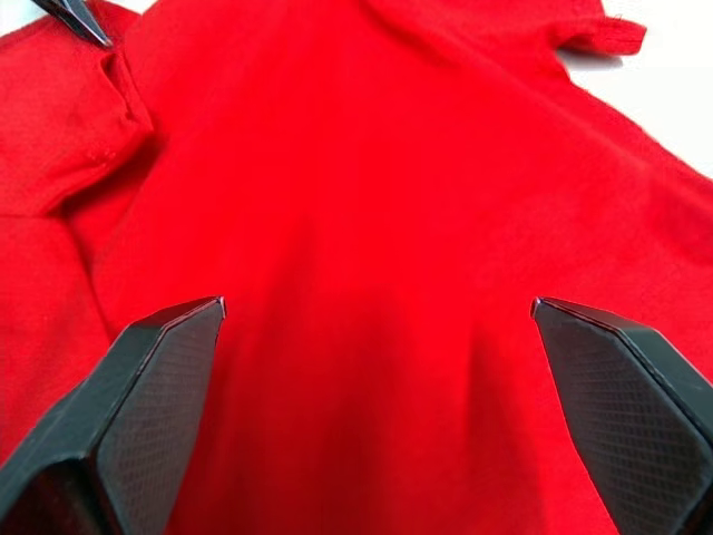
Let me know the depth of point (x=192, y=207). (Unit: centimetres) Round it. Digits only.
14

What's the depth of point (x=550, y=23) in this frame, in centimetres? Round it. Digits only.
21

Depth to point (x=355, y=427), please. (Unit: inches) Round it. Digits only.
5

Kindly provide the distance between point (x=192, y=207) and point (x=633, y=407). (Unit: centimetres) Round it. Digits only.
13

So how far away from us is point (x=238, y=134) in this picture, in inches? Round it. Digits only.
7

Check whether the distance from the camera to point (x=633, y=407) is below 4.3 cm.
No.

